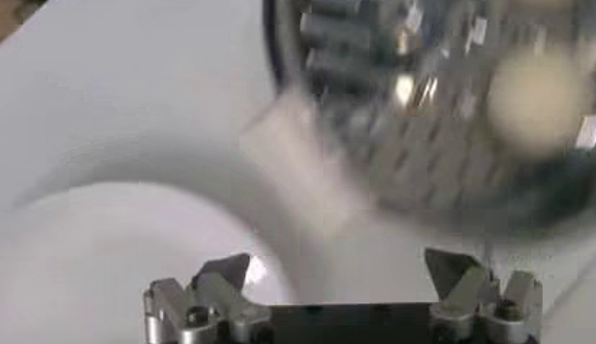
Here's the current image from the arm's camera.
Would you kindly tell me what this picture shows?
It shows a blurry view from just above a robotic gripper, with a white dish and a shiny, perforated metal vessel on a pale surface.
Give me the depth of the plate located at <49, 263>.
approximately 17.5 in
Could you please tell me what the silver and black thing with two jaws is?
It is a robotic gripper.
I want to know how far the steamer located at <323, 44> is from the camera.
approximately 12.7 in
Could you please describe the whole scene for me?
A two-fingered gripper with dark tips reaches in from the bottom edge over a pale surface. A white, rounded dish sits at the lower left, and a shiny metal vessel with rows of holes and a pale, round item in it is at the upper right. The picture is blurry, and a pale, oblong shape can be seen beside the metal vessel.
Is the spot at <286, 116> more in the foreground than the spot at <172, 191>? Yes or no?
yes
